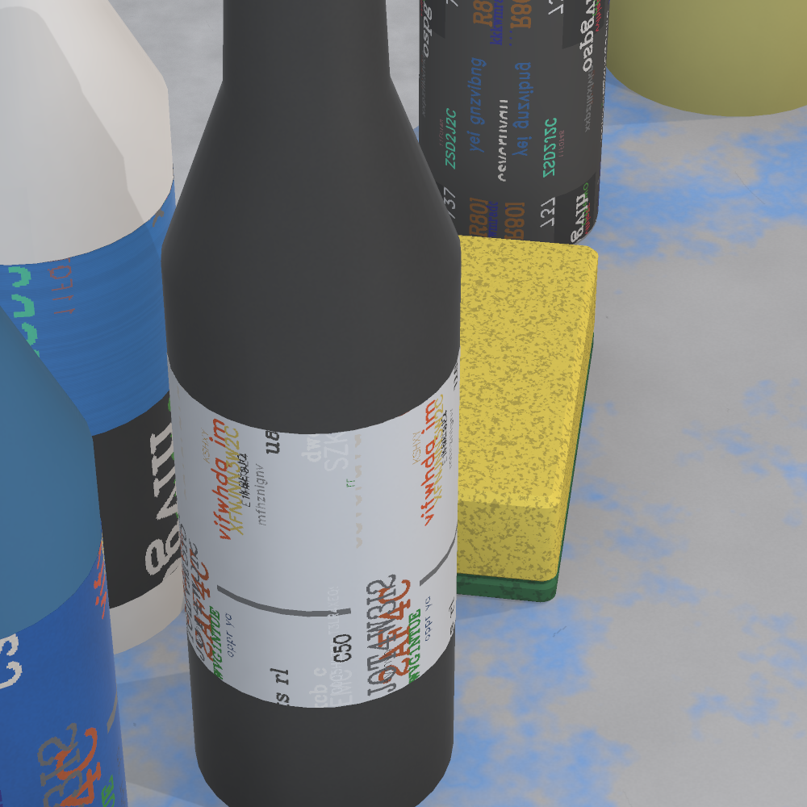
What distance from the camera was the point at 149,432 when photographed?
598mm

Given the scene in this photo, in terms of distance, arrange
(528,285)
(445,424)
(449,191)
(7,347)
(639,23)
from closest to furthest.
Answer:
(7,347) → (445,424) → (528,285) → (449,191) → (639,23)

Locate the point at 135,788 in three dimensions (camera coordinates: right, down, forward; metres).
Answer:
(-0.061, 0.088, 0.594)

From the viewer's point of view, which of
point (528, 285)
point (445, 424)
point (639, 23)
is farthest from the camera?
point (639, 23)

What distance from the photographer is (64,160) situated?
543mm

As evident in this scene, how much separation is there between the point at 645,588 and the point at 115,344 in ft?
0.506

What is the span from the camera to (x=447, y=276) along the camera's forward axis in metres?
0.511

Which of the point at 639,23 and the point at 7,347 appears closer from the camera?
the point at 7,347

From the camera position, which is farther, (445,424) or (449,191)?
(449,191)

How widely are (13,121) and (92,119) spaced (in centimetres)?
1.7

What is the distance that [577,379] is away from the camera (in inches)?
26.06

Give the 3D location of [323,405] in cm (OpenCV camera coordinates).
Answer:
(-1.6, 0.0, 50.7)

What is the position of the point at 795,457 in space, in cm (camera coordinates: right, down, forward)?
(10.3, 1.4, 68.7)

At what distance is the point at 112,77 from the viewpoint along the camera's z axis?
0.549m

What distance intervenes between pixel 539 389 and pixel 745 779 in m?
0.116

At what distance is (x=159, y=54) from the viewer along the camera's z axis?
229.0 centimetres

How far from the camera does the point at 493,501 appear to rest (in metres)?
0.624

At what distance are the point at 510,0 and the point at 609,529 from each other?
0.479ft

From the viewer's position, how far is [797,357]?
0.722 metres

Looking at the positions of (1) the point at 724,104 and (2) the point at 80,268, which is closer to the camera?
(2) the point at 80,268

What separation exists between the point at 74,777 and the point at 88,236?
12.1 centimetres

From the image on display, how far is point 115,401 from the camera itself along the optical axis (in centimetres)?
58.5

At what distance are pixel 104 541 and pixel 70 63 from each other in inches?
4.78
